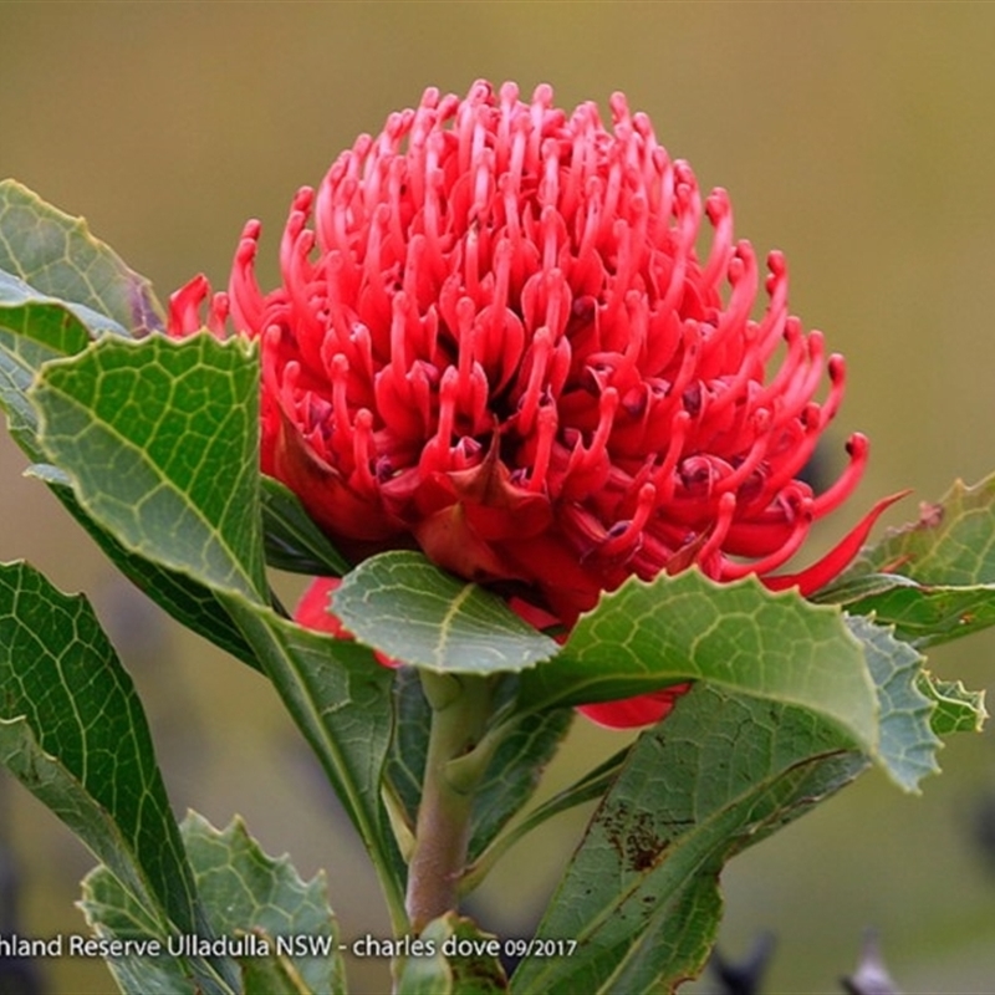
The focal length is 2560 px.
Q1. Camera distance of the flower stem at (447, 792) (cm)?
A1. 39.9

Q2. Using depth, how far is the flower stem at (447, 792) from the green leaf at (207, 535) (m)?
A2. 0.069

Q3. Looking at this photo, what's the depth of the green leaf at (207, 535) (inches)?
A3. 13.9

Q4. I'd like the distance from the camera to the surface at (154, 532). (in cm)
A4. 34.8

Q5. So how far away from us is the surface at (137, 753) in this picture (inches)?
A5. 15.7

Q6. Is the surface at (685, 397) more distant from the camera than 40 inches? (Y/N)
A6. N

